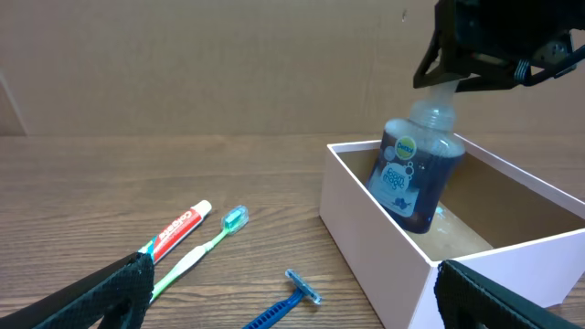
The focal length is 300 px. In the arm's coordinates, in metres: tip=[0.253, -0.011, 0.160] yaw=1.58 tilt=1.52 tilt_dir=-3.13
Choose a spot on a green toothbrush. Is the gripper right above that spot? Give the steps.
Green toothbrush: pixel (234, 220)
Spot straight below the gripper: below the picture
Error right in the picture ≈ -0.063 m
Error up in the picture ≈ 0.209 m
Picture right, in the arm's axes = (cos(yaw), sin(yaw)) = (cos(1.58), sin(1.58)) = (-0.009, 1.000)
Picture up, in the arm's axes = (-sin(yaw), cos(yaw)) = (-1.000, -0.009)
Move = error right × picture right + error up × picture up = -0.063 × (-0.009, 1.000) + 0.209 × (-1.000, -0.009) = (-0.208, -0.065) m
Goal = tip + move = (0.253, -0.011) + (-0.208, -0.065) = (0.045, -0.076) m
Length of the move = √((-0.208)² + (-0.065)²) = 0.218 m
Lined up (within 0.02 m)? 0.218 ≥ 0.02, so no
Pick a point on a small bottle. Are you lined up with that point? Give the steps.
Small bottle: pixel (421, 147)
Spot straight below the gripper: below the picture
Error right in the picture ≈ 0.117 m
Error up in the picture ≈ 0.176 m
Picture right, in the arm's axes = (cos(yaw), sin(yaw)) = (cos(1.58), sin(1.58)) = (-0.009, 1.000)
Picture up, in the arm's axes = (-sin(yaw), cos(yaw)) = (-1.000, -0.009)
Move = error right × picture right + error up × picture up = 0.117 × (-0.009, 1.000) + 0.176 × (-1.000, -0.009) = (-0.177, 0.115) m
Goal = tip + move = (0.253, -0.011) + (-0.177, 0.115) = (0.076, 0.104) m
Length of the move = √((-0.177)² + 0.115²) = 0.211 m
Lined up (within 0.02 m)? 0.211 ≥ 0.02, so no
